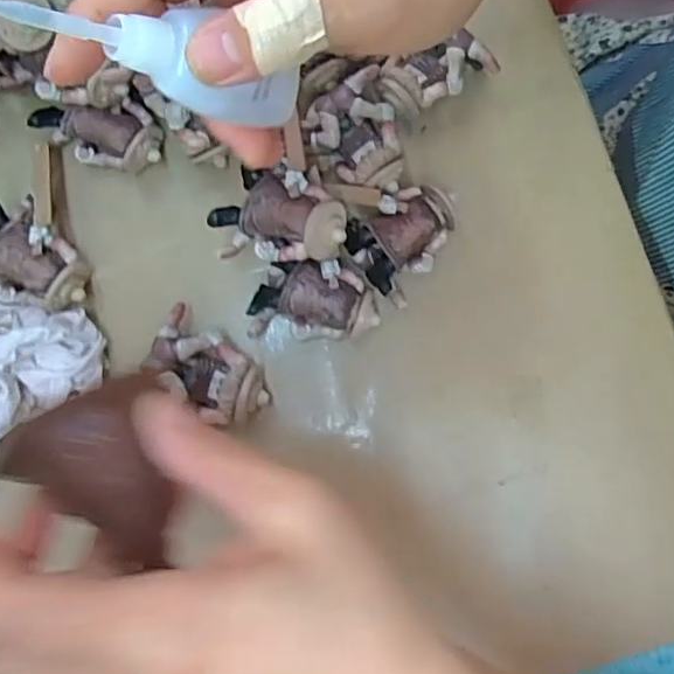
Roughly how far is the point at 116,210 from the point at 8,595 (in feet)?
0.71

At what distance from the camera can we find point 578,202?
1.081 ft

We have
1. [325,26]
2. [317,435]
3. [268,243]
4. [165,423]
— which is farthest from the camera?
[317,435]

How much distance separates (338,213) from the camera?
28.8 centimetres

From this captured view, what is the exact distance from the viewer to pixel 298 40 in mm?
178

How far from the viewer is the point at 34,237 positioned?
318 mm

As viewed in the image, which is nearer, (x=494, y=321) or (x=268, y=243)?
(x=268, y=243)

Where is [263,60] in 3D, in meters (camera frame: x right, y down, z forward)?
(-0.021, -0.079, 0.181)

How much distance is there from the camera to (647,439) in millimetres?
320

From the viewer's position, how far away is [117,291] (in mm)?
343

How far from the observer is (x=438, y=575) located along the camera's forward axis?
317mm

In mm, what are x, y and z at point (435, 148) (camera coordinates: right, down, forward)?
(52, -99, 335)

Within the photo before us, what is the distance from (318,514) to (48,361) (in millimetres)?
179

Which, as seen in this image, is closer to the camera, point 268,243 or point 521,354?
point 268,243

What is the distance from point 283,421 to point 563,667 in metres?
0.17

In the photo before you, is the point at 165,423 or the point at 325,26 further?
the point at 165,423

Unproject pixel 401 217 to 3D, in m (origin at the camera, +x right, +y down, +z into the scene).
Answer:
(0.031, -0.058, 0.311)

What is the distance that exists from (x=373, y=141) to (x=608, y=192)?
0.12 metres

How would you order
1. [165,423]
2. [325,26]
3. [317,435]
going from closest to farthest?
[325,26] → [165,423] → [317,435]

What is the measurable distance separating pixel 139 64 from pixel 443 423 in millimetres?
217

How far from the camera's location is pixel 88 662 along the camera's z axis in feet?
0.57

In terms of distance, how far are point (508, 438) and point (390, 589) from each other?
14.8 centimetres

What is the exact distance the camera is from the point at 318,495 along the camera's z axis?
20.5cm
